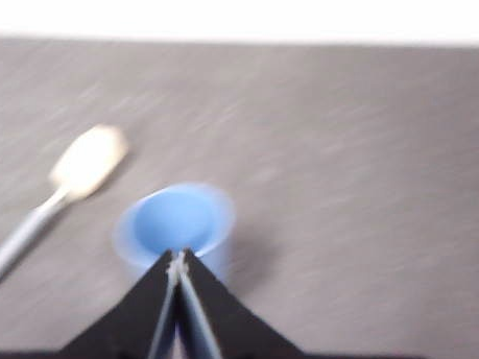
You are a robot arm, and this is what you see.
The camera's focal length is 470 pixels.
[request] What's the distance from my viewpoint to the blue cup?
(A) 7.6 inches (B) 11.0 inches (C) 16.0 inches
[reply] (C) 16.0 inches
